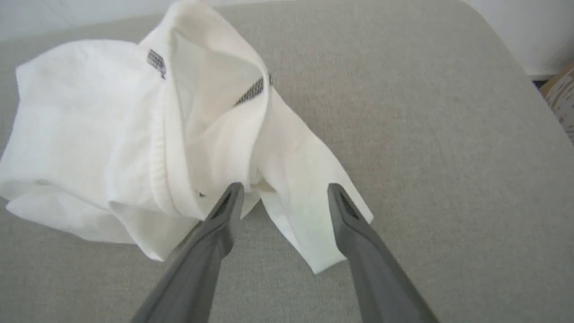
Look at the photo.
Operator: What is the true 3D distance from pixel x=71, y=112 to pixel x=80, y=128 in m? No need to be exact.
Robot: 0.02 m
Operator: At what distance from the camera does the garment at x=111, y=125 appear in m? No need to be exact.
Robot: 0.17 m
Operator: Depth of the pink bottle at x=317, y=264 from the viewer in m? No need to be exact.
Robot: I can't spot any pink bottle.
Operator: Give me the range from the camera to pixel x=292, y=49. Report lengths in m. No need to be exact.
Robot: 0.29 m
